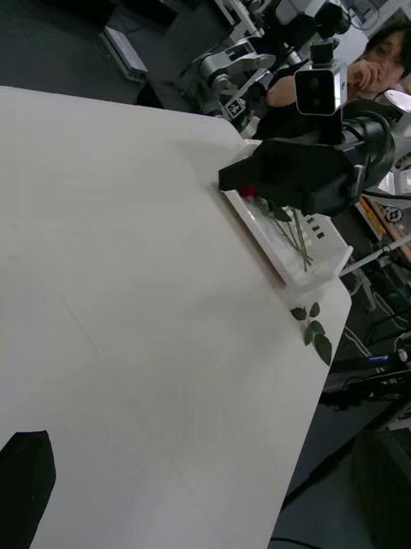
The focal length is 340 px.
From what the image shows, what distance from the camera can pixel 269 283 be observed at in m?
0.760

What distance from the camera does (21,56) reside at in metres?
1.763

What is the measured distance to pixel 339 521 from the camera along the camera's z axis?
1.787m

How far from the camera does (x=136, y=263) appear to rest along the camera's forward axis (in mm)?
503

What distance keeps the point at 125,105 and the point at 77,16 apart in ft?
7.396

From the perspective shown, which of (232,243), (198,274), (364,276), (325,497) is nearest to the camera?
(198,274)

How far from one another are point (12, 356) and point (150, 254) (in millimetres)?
259

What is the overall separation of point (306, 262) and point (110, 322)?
648 millimetres

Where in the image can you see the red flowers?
[249,191]

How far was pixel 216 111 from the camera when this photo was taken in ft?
7.714

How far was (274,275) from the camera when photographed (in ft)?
2.603

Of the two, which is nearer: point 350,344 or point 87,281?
point 87,281

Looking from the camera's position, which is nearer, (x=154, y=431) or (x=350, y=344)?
(x=154, y=431)

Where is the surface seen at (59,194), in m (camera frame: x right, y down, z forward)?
(-0.201, -0.112, 0.466)

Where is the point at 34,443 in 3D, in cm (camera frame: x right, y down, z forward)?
(-5.0, 5.0, 9.8)

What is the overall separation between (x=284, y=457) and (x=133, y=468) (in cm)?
27.1

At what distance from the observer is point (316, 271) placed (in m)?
0.888

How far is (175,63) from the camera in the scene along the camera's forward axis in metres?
3.039
